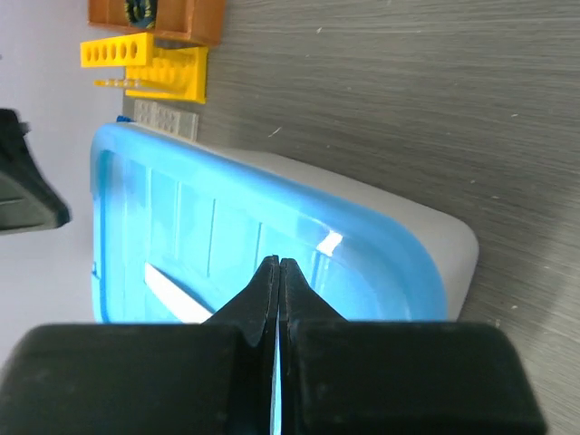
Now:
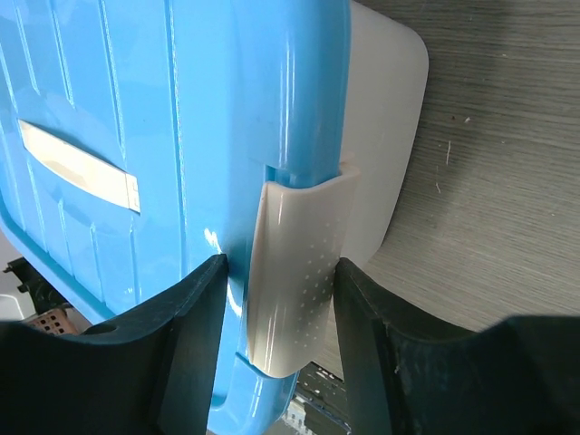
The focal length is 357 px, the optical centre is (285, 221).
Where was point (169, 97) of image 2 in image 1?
hidden
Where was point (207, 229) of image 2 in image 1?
hidden
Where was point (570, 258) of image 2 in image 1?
out of view
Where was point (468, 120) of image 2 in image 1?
[514, 307]
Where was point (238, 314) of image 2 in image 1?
out of view
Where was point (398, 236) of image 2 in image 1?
hidden
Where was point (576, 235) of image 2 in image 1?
out of view
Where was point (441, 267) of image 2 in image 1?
hidden
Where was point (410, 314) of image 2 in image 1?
on the gripper
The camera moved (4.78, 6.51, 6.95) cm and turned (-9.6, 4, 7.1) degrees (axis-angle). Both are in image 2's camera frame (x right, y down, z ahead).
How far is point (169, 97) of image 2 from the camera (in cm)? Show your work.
In image 1: hidden, so can't triangulate
Depth by eye ≈ 13.5 cm
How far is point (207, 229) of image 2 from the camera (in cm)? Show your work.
In image 1: hidden, so can't triangulate
Depth by eye ≈ 14.6 cm
